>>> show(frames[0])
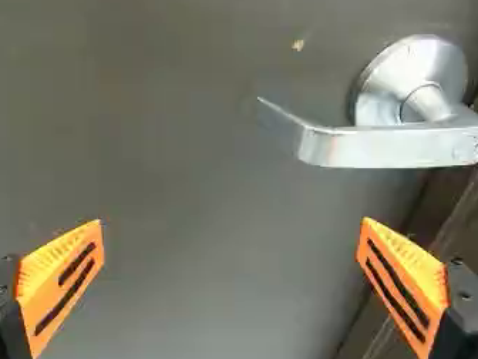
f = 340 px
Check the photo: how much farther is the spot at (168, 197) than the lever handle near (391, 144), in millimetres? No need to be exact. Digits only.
79
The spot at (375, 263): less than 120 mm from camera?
No
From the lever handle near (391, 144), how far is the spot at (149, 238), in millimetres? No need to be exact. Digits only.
200
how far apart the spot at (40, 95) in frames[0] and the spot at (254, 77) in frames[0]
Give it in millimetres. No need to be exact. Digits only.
134
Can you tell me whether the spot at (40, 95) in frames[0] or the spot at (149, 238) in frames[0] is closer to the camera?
spot at (40, 95) in frames[0]
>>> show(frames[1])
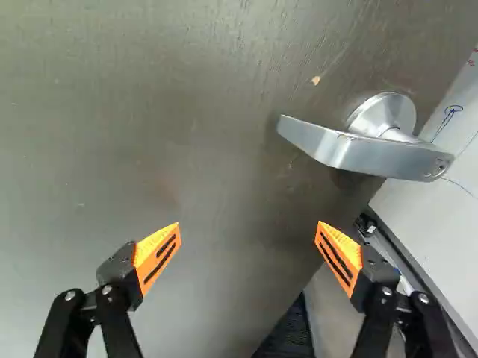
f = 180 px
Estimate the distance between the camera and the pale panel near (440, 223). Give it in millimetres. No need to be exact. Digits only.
453
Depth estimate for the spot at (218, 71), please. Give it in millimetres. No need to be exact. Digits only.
128
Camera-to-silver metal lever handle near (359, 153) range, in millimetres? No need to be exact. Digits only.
119
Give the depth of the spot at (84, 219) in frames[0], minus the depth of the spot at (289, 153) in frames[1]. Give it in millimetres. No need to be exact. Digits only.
84
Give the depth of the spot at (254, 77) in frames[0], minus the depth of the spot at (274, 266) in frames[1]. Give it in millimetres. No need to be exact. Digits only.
-69
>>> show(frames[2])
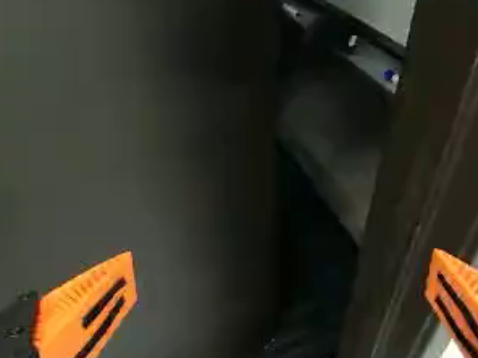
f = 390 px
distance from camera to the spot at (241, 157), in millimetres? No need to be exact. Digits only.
600
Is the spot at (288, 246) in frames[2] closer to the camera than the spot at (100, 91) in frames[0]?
No
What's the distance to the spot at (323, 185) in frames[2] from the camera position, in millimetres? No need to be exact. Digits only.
1301
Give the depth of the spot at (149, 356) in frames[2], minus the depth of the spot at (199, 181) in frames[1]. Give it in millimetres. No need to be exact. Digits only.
545
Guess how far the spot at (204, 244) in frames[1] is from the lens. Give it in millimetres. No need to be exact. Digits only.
222
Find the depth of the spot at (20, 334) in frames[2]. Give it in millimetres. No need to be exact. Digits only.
122
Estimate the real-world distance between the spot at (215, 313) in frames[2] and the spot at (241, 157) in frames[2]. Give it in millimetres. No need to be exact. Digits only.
364
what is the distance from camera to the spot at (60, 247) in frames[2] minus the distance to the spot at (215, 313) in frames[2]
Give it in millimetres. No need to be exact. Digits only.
-312
